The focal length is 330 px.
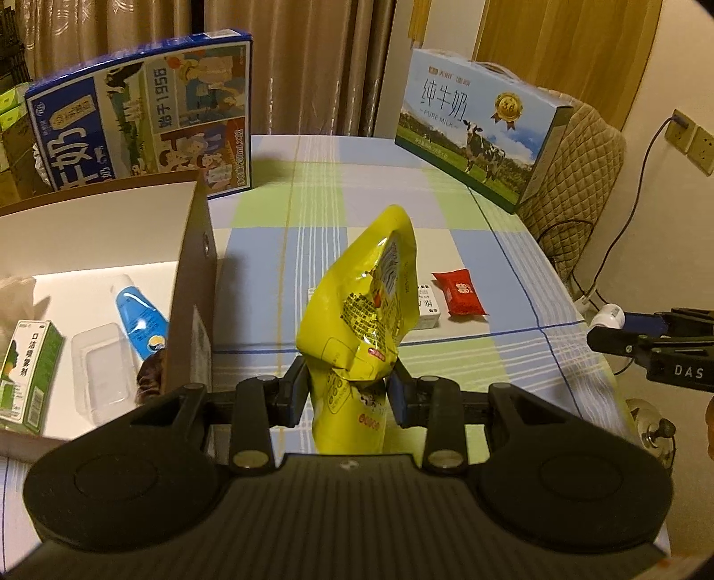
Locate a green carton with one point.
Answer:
[26, 375]

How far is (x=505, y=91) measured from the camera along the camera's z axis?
15.74 inches

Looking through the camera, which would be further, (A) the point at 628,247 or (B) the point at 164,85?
(A) the point at 628,247

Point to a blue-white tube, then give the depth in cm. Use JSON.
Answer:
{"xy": [140, 321], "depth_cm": 27.0}

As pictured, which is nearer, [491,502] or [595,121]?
[491,502]

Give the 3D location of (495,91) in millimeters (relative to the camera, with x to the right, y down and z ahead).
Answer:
(224, -293, 413)

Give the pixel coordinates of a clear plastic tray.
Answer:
(104, 366)

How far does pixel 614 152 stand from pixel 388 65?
0.929 meters

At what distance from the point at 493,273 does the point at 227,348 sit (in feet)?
1.077

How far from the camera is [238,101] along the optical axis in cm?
34.9

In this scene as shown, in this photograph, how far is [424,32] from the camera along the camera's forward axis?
73.4 cm

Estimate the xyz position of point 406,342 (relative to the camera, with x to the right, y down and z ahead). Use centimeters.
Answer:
(5.6, 5.9, 31.9)

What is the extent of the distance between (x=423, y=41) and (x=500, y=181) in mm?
594

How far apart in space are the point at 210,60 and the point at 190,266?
9.89 inches

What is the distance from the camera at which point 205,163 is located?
1.275 feet

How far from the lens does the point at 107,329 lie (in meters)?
0.263

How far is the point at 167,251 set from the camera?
333 millimetres

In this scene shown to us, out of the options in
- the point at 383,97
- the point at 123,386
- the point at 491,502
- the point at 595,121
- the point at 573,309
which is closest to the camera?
the point at 491,502

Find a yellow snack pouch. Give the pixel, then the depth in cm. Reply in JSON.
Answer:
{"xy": [362, 312], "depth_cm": 12.5}

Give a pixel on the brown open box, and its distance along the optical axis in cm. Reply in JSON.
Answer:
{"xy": [196, 286], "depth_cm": 23.5}

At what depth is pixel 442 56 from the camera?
1.493 feet

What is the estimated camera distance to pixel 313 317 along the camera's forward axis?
12.6cm
